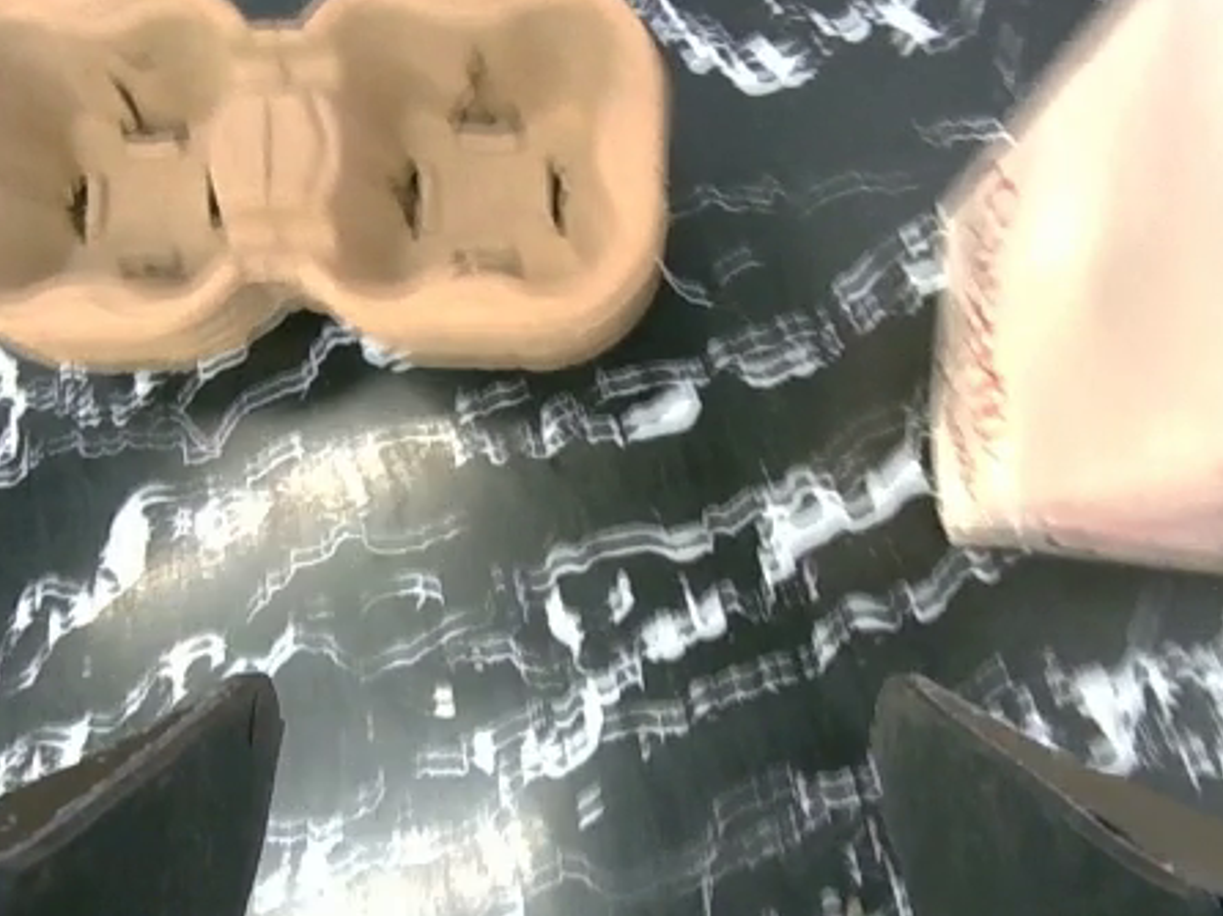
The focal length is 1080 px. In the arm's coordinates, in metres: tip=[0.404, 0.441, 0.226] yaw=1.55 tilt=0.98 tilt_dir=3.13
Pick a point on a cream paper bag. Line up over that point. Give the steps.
Cream paper bag: pixel (1194, 366)
Where the gripper would land: (595, 687)
Gap right in the image ≈ 0.111 m
Gap up in the image ≈ 0.057 m
Image right, in the arm's axes = (cos(yaw), sin(yaw)) = (cos(1.55), sin(1.55)) = (0.021, 1.000)
Image up, in the arm's axes = (-sin(yaw), cos(yaw)) = (-1.000, 0.021)
Move = gap right * image right + gap up * image up = 0.111 * (0.021, 1.000) + 0.057 * (-1.000, 0.021) = (-0.055, 0.112) m
Target = tip + move = (0.404, 0.441) + (-0.055, 0.112) = (0.349, 0.553) m
Length of the move = sqrt((-0.055)^2 + 0.112^2) = 0.125 m
Lined up before the move (within 0.02 m)? 0.125 >= 0.02, so no
